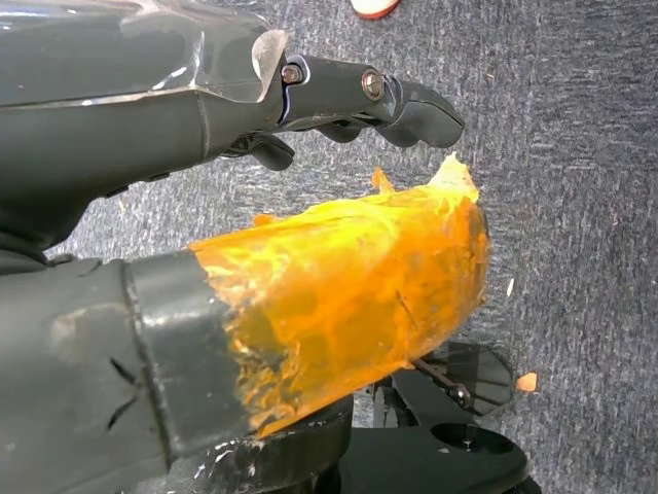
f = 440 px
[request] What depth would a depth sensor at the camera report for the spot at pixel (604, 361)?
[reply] 0.512 m
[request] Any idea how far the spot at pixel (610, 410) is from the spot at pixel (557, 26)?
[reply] 0.485 m
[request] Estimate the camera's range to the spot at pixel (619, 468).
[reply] 0.497 m
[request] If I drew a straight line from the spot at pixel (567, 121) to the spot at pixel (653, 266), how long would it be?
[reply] 0.203 m
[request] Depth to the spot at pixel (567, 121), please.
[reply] 0.549 m
